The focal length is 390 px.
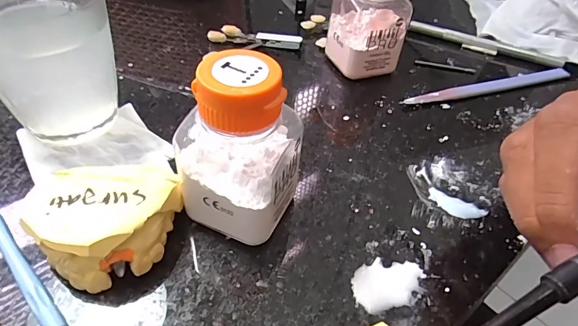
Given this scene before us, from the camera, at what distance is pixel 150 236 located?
0.148 metres

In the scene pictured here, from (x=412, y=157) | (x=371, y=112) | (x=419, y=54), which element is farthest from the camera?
(x=419, y=54)

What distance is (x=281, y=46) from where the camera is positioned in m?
0.284

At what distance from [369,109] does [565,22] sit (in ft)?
0.686

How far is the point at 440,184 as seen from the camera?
200mm

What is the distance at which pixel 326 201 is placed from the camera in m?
0.187

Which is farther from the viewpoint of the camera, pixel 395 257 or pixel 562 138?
pixel 395 257

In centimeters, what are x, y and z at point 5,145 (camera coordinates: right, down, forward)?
(-14.4, -0.9, 19.7)

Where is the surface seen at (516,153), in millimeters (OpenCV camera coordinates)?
(83, -3, 142)

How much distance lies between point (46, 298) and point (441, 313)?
0.479 feet

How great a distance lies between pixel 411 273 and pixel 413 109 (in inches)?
4.65

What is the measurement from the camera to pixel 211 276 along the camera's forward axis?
0.509 ft

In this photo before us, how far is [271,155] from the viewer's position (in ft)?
0.534

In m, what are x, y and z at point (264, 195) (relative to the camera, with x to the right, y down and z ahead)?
(-0.009, 0.012, 0.148)

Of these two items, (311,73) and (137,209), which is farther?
(311,73)

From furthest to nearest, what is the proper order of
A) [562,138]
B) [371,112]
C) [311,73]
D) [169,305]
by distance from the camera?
[311,73] > [371,112] > [169,305] > [562,138]

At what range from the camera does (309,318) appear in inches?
5.76

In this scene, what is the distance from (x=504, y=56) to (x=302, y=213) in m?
0.225

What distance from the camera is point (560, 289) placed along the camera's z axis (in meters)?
0.107

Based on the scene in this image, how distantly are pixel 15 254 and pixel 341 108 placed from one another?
178 millimetres

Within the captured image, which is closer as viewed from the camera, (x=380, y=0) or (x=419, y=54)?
(x=380, y=0)

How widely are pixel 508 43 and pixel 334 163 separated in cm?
20.1

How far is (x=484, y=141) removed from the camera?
0.227 meters
